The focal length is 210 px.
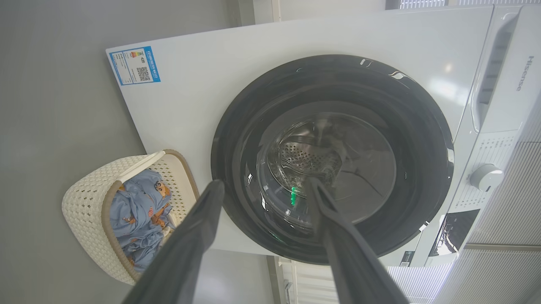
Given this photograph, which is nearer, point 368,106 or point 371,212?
point 368,106

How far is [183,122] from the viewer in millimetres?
424

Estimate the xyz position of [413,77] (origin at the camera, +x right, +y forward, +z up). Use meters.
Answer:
(0.226, 0.318, 0.110)

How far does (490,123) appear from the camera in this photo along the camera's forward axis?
328 millimetres

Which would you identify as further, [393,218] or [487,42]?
[393,218]

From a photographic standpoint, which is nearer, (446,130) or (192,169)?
(446,130)

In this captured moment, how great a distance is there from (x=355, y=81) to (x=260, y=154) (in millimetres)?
227

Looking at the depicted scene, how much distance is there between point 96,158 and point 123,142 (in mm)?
66

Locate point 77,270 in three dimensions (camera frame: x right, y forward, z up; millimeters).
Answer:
(-348, 355, -224)

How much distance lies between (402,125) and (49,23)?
597 millimetres

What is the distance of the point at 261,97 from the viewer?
34.4 cm

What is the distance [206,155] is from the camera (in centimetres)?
45.3

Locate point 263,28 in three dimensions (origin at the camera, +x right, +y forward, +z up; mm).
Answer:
(-10, 321, 185)

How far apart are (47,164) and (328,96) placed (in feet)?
1.538

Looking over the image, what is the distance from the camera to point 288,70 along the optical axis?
12.58 inches

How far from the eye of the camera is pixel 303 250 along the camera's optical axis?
48.1 centimetres

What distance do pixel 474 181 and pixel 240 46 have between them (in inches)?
19.38

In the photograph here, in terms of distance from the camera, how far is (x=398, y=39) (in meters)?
0.299

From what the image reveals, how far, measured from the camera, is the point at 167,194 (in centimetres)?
47.1

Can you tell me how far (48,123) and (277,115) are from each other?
1.230ft

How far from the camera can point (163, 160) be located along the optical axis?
45.2 centimetres
